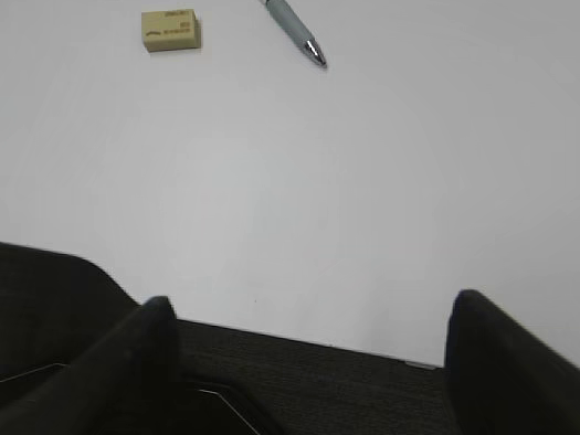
4 cm of clearance, enough for the eraser at (167, 30)? Return a boolean. -> true
Figure out the length of the eraser at (167, 30). Tell me briefly. -> Maybe 3.4 cm.
How far off is the eraser at (167, 30) from whoever took this picture? Answer in a sentence. -> It's 32.8 cm away.
